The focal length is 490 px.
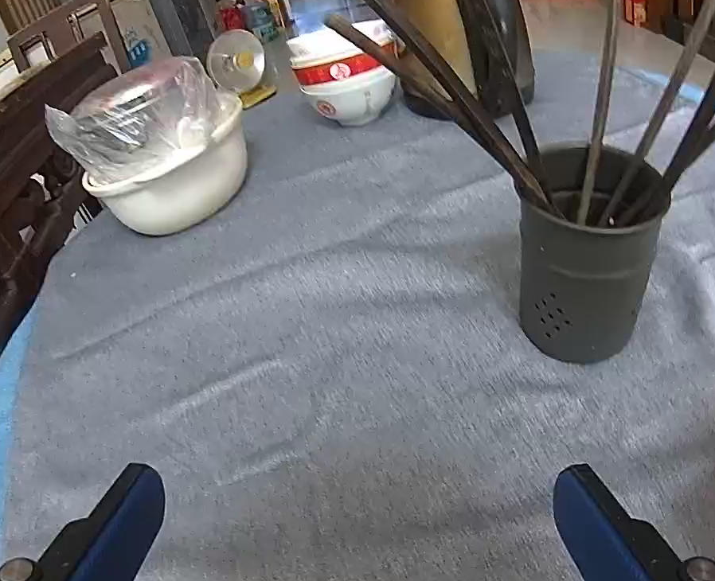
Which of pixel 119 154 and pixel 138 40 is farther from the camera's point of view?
pixel 138 40

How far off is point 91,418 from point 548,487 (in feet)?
1.025

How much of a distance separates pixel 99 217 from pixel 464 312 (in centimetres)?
47.9

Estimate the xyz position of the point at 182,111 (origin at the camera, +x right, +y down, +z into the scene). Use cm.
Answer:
(-15.9, -16.7, 40.9)

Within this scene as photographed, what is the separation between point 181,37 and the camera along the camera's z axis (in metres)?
2.377

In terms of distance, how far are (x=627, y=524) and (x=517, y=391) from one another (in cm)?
18.6

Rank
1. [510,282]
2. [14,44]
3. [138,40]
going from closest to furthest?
[510,282], [14,44], [138,40]

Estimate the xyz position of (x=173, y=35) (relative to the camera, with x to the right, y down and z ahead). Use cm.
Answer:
(-102.7, -147.1, 237.1)

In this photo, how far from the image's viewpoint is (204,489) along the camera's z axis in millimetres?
259

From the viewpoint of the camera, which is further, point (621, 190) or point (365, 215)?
point (365, 215)

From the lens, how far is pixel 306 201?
451 mm

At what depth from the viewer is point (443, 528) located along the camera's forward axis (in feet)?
0.703

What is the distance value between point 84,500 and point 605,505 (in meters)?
0.312

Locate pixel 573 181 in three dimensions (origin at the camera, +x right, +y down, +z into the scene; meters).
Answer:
(0.122, -0.064, 0.255)

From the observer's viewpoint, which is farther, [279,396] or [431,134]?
[431,134]

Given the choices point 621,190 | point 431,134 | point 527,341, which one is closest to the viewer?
point 621,190

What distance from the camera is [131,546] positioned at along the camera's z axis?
0.275 feet

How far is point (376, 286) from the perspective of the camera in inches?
13.67

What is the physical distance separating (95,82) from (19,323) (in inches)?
19.64

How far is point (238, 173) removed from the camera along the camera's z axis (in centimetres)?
48.3

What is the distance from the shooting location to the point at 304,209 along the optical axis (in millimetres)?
442

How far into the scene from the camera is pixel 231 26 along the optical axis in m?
3.532

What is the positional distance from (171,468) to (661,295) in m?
0.337
